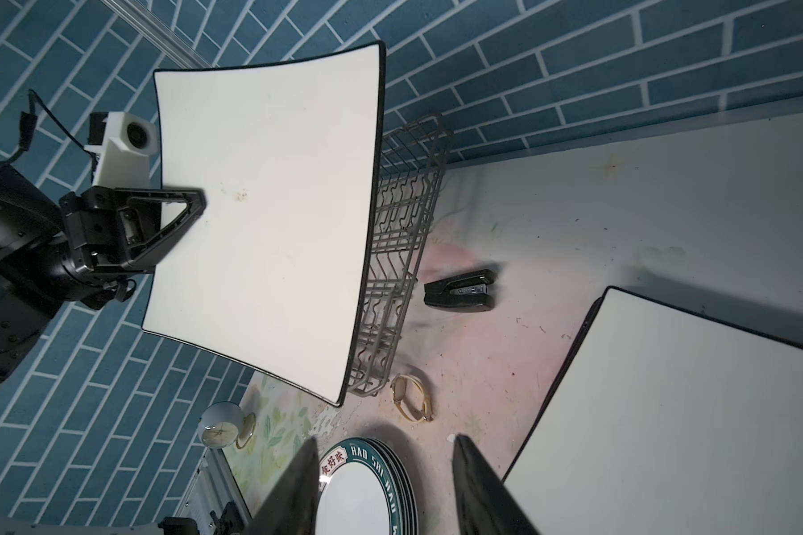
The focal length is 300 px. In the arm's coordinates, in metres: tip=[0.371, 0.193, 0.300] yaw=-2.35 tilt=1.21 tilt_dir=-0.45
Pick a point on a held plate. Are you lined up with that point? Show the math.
Held plate: pixel (266, 207)
Where the gripper would land if lowered vertically: (574, 490)
Error right in the image ≈ -0.093 m
Error up in the image ≈ 0.153 m
Image right, in the arm's axes = (cos(yaw), sin(yaw)) = (cos(-2.35), sin(-2.35)) = (-0.703, -0.711)
Image up, in the arm's axes = (-sin(yaw), cos(yaw)) = (0.711, -0.703)
Move = error right * image right + error up * image up = -0.093 * (-0.703, -0.711) + 0.153 * (0.711, -0.703) = (0.174, -0.041) m
Goal = tip + move = (0.371, 0.193) + (0.174, -0.041) = (0.545, 0.152) m
Distance to move = sqrt(0.174^2 + (-0.041)^2) = 0.179 m
Lined up (within 0.02 m)? 0.179 >= 0.02, so no
